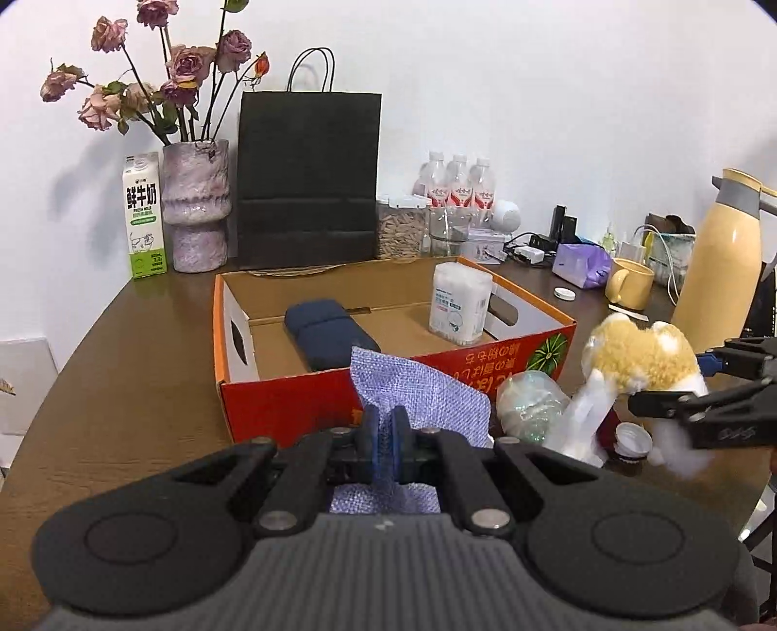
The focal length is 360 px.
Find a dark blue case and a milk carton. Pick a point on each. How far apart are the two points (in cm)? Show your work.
Dark blue case: pixel (325, 335), depth ≈ 36.9 cm
Milk carton: pixel (144, 216), depth ≈ 54.5 cm
Difference in the image plane ≈ 44.1 cm
Depth difference = 54.5 - 36.9 = 17.6 cm
Distance = sqrt(difference in the image plane^2 + depth difference^2) = sqrt(44.1^2 + 17.6^2) = 47.5 cm
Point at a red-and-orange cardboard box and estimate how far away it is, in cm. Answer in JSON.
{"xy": [291, 408], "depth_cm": 23.6}
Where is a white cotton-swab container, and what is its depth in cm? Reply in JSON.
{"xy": [460, 304], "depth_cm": 41.1}
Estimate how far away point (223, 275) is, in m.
0.399
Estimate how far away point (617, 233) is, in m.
0.939
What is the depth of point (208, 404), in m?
0.301
